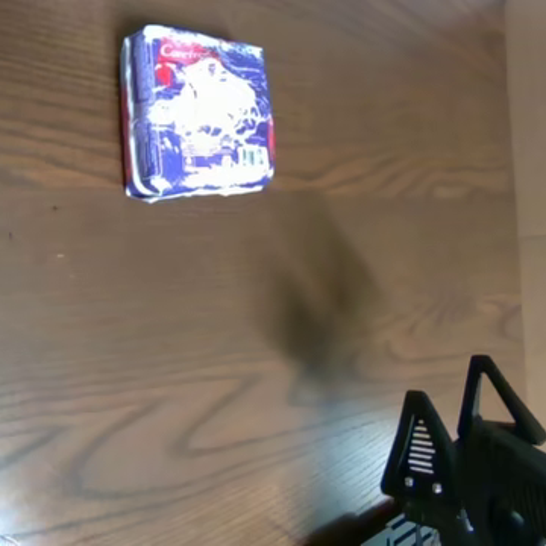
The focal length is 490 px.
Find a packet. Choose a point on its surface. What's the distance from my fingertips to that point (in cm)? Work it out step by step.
Where the fingertips would meet: pixel (214, 448), depth: about 9.5 cm
Packet: pixel (196, 109), depth: about 36.8 cm
Ahead = object depth - fingertip depth = 36.8 - 9.5 = 27.3 cm
Right of the fingertips: about -1.6 cm
Down from the fingertips: about -15.6 cm
Distance = sqrt(ahead^2 + right^2 + down^2) = sqrt(27.3^2 + (-1.6)^2 + (-15.6)^2) = 31.5 cm
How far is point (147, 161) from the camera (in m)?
0.363
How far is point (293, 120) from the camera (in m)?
0.521
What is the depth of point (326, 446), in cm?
54.3
